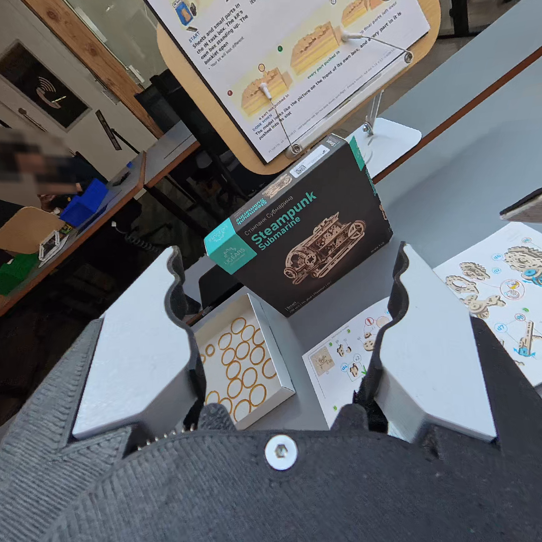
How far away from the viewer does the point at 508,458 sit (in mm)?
50

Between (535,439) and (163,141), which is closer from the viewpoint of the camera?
(535,439)

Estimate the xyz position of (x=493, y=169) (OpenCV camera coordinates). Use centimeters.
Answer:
(30.1, -13.7, 33.7)

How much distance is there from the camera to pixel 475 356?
6.9cm

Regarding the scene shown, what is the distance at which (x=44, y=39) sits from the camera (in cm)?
320.7

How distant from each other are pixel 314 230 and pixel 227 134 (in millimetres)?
200

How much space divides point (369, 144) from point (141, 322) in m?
0.558

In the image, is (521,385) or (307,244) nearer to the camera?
(521,385)

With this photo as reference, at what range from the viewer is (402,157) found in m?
0.453

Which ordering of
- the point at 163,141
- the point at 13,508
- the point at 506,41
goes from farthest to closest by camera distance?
the point at 163,141 → the point at 506,41 → the point at 13,508

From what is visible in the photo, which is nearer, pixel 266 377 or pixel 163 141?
pixel 266 377

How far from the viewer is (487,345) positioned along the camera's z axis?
0.071 metres

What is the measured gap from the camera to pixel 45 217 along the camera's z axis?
1737 millimetres

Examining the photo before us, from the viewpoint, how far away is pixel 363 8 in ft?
1.095

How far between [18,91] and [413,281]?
4.976 m

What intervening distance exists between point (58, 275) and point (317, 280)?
203.6cm

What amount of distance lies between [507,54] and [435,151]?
0.795ft

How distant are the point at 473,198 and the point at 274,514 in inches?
16.45

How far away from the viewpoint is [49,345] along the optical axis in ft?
9.675

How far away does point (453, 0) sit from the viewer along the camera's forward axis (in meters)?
1.722

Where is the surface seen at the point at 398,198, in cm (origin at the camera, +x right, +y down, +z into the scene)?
(20.3, -11.6, 40.7)

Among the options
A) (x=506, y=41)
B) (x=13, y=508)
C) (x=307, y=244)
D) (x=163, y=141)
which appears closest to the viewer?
(x=13, y=508)

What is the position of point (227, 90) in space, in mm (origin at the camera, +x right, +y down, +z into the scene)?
(-57, -246, 365)
